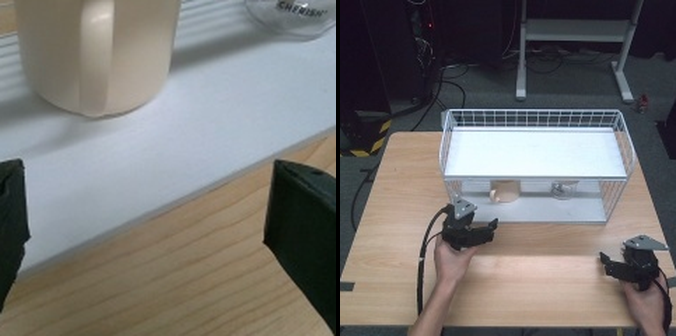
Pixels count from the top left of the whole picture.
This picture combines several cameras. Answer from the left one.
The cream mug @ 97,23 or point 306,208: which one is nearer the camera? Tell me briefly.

Of the cream mug @ 97,23 and point 306,208, nearest the camera position is point 306,208.

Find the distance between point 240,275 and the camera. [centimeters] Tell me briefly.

The estimated depth of point 240,275 from the camera is 18.6 cm.

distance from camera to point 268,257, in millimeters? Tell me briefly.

In camera coordinates, point 268,257 has a depth of 195 mm.

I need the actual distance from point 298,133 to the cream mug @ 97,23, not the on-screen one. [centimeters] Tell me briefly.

The distance separating point 298,133 and the cream mug @ 97,23 is roughly 13.9 cm.

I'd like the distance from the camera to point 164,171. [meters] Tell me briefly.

Point 164,171 lies at roughly 0.193 m from the camera.

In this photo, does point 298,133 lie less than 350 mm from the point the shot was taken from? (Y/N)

Y

